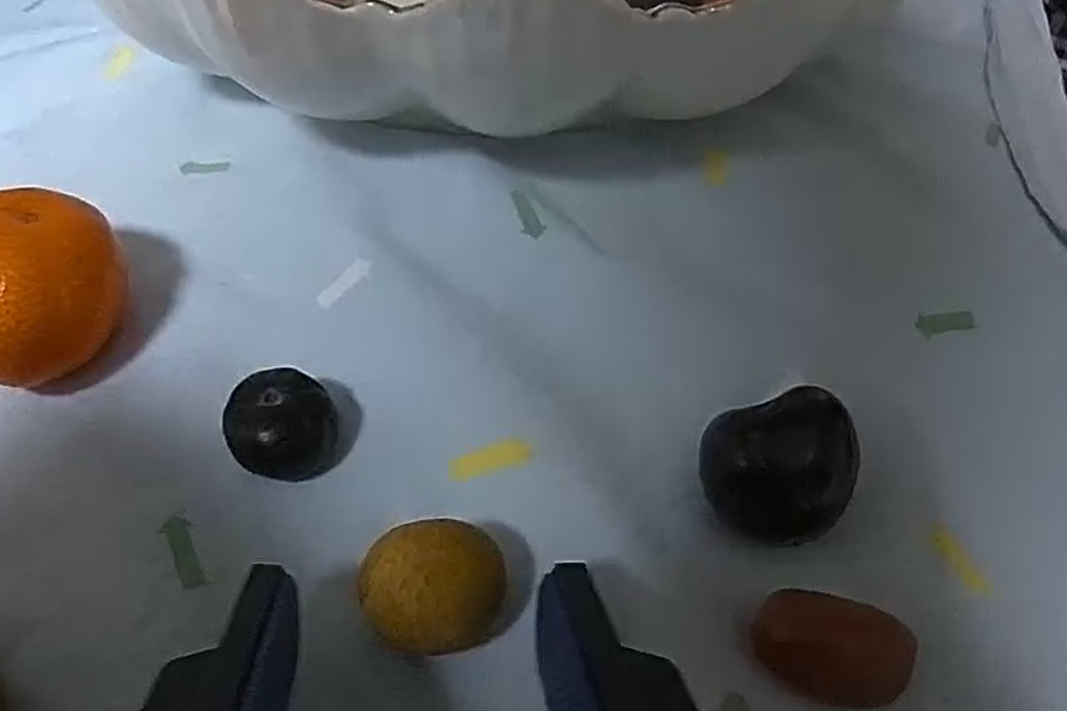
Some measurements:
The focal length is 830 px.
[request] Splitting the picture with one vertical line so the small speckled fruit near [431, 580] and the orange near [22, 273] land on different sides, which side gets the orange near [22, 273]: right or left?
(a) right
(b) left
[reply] b
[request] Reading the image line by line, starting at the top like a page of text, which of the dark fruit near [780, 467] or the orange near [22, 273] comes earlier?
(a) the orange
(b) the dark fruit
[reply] a
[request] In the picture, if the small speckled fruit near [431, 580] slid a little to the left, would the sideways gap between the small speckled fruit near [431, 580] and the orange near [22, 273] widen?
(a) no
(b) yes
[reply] a
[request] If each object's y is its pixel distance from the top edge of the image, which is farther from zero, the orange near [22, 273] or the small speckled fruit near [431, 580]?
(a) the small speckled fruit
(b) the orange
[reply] a
